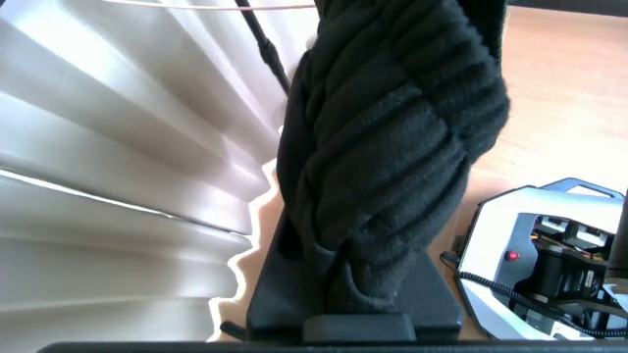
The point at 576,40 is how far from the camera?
around 132.7 cm
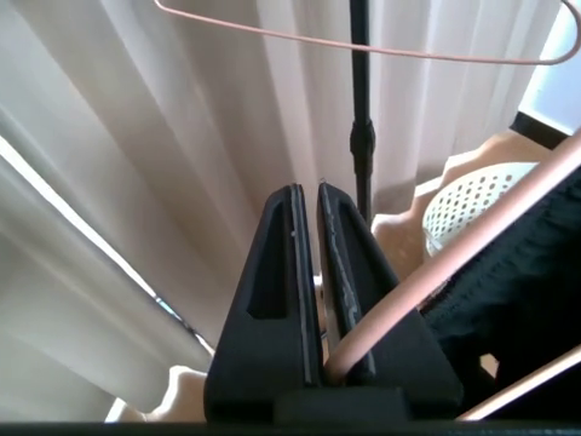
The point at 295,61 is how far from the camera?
around 72.5 cm
